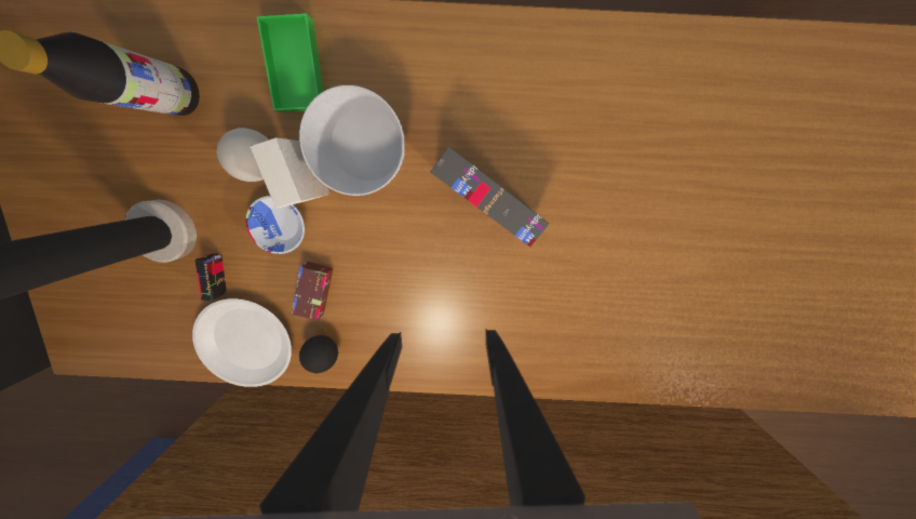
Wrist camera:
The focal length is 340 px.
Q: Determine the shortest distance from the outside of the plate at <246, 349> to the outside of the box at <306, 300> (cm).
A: 3.0
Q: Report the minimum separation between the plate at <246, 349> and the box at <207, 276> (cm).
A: 0.6
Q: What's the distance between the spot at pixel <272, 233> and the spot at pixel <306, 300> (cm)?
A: 11.0
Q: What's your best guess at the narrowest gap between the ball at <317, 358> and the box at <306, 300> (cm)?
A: 2.8
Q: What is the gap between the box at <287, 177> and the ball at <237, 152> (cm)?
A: 0.7
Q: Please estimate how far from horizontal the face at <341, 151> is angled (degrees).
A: 0
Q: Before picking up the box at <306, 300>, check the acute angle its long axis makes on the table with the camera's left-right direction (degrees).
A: 73
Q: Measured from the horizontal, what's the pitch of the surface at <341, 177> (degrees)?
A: 74
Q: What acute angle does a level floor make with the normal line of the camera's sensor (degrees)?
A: 74
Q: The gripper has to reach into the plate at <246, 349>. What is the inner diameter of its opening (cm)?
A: 14.6
